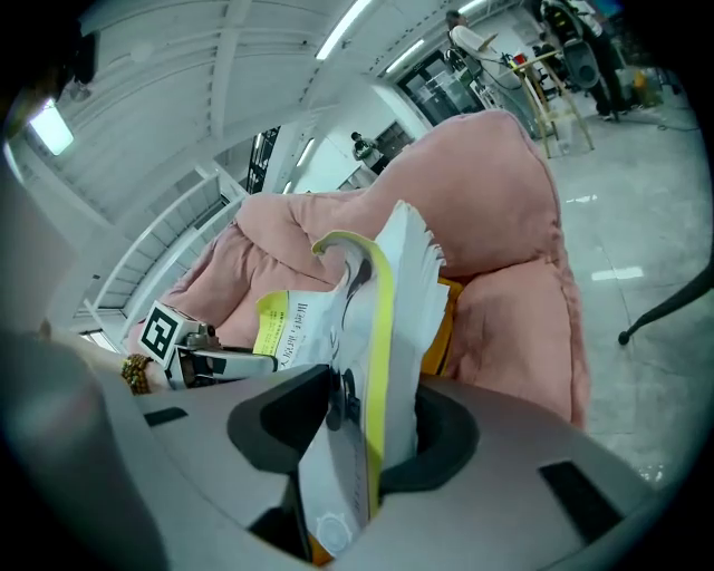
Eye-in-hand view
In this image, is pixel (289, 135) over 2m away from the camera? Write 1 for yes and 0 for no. 1
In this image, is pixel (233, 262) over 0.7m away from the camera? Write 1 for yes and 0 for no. 0
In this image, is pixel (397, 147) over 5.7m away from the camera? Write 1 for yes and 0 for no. 0
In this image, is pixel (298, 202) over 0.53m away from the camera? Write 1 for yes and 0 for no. 0
